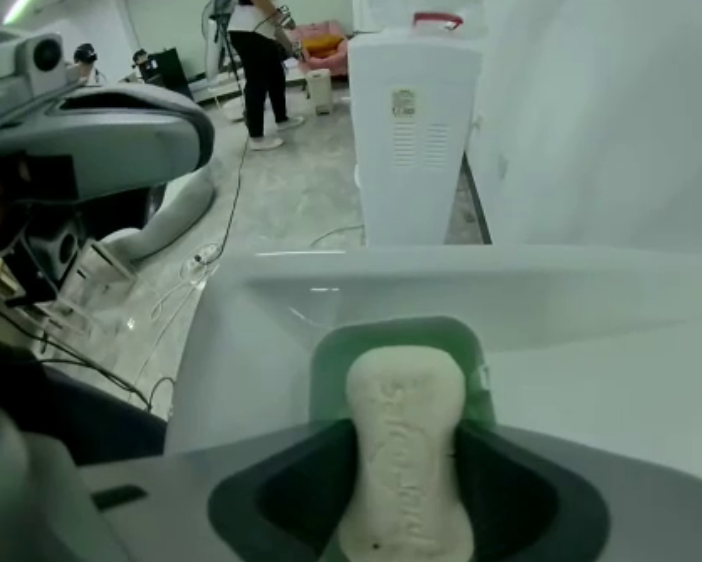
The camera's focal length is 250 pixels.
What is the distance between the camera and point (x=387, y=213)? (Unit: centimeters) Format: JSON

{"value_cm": 75.3}

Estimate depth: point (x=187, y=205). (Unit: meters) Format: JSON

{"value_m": 1.432}

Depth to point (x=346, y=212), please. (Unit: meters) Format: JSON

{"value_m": 1.387}

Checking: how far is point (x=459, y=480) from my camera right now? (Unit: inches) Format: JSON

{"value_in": 3.2}

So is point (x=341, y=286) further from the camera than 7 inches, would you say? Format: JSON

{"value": false}

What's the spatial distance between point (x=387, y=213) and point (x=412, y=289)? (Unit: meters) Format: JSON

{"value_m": 0.662}

